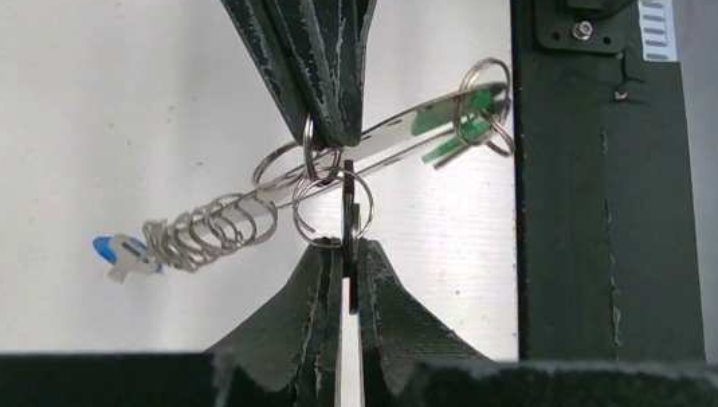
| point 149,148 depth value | 0.378 meters |
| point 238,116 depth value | 0.388 meters |
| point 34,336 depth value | 0.352 meters |
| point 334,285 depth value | 0.111 meters |
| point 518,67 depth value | 0.419 meters |
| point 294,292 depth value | 0.104 meters |
